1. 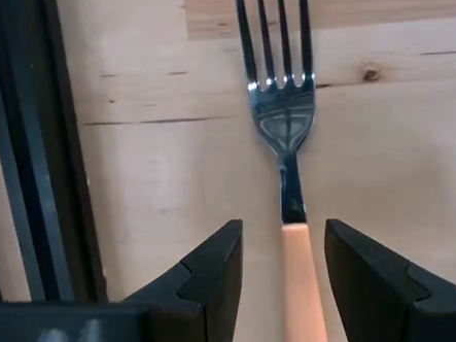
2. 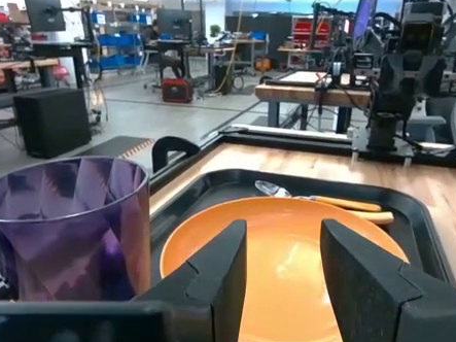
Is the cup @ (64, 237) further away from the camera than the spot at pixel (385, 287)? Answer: yes
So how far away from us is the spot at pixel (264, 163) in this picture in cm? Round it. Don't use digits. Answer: sixty-nine centimetres
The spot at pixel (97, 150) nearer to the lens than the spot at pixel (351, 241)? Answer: no
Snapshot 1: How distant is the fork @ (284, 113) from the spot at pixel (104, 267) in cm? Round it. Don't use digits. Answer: ten centimetres
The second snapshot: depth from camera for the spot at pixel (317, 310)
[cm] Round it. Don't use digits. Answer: thirty centimetres
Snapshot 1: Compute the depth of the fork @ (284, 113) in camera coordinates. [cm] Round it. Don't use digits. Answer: twelve centimetres
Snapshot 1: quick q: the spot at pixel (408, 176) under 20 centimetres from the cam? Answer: yes
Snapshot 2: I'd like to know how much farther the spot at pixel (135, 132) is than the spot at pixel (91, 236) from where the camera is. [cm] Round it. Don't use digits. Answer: three hundred ninety-two centimetres
